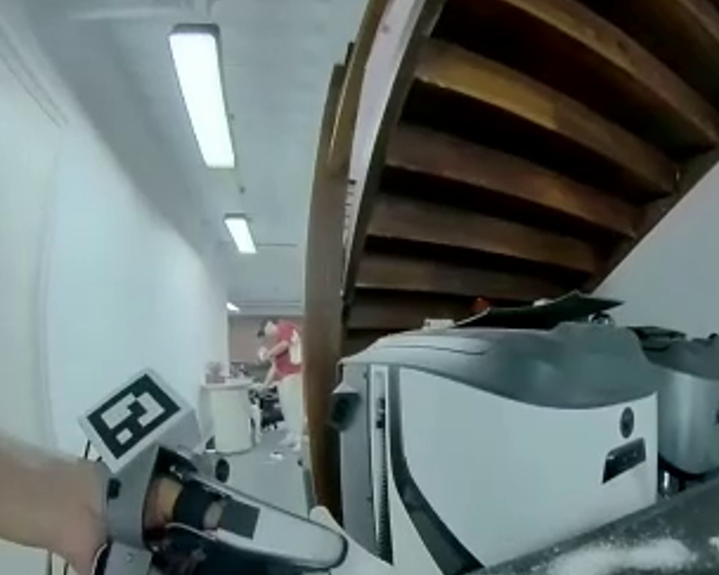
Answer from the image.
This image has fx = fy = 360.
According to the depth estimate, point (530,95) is 1.06 metres from the camera.
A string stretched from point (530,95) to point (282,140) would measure 2.20 metres.
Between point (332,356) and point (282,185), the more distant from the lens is point (282,185).
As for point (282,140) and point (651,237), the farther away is point (282,140).
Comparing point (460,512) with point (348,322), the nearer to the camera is point (460,512).
